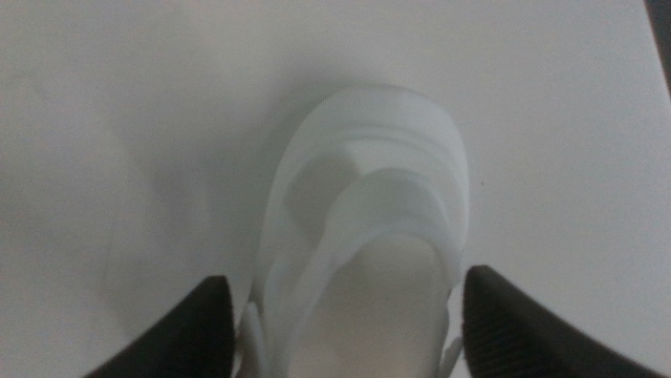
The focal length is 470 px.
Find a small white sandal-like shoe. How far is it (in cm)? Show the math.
Pixel: (358, 276)
Opposite edges: (265, 220), (459, 263)
Apparent size = sqrt((459 - 265)^2 + (263 - 220)^2) = 199 px
Actual size: about 5.6 cm
Depth = focal length * actual size / apparent size = 470 * 5.6 / 199 = 13.2 cm
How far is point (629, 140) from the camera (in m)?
0.125
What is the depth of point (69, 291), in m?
0.139
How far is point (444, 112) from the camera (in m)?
0.124
